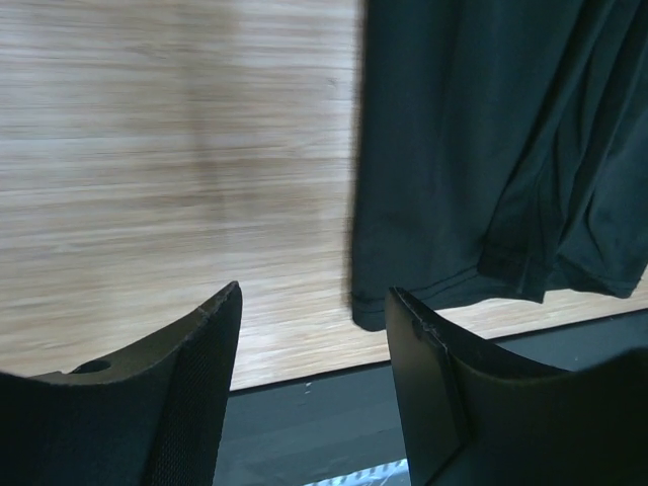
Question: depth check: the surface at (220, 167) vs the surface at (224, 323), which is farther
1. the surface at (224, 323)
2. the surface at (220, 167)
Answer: 2. the surface at (220, 167)

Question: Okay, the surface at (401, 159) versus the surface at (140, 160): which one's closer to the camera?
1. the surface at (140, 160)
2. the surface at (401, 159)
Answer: 1. the surface at (140, 160)

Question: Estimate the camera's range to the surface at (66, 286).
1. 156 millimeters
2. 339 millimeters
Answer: 1. 156 millimeters

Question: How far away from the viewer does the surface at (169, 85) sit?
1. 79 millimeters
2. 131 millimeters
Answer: 2. 131 millimeters

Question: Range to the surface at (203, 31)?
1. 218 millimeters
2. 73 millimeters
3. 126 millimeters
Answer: 3. 126 millimeters

